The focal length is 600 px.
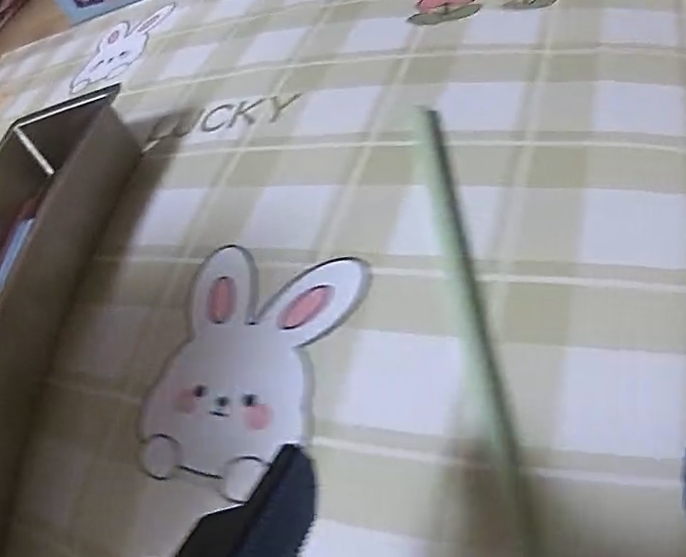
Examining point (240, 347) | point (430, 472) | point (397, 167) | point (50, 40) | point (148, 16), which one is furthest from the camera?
point (50, 40)

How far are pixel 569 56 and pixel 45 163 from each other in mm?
298

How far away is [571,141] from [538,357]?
0.296ft

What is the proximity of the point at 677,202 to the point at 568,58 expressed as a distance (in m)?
0.094

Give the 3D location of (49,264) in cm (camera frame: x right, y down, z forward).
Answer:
(-13.0, -0.7, 24.3)

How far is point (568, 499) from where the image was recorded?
0.141m

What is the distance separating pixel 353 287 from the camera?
206mm

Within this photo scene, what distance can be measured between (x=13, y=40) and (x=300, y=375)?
78.3 centimetres

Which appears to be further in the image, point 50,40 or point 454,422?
point 50,40

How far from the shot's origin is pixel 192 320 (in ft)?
0.737

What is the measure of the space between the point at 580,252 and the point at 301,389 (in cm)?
9.9

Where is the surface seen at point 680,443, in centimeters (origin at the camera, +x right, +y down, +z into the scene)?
(8.7, 4.4, 13.7)

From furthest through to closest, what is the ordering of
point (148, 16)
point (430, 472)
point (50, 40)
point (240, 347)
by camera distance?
point (50, 40) → point (148, 16) → point (240, 347) → point (430, 472)

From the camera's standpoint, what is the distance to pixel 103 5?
22.58 inches

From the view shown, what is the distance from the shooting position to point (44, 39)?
1.741ft

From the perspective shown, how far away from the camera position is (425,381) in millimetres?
176

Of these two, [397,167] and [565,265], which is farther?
[397,167]

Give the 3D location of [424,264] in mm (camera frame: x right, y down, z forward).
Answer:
(27, -5, 200)

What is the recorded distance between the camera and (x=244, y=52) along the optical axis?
1.091 feet

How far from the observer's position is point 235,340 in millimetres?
211

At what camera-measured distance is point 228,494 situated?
0.179 metres

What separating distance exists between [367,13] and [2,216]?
0.766 feet

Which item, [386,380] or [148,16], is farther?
[148,16]
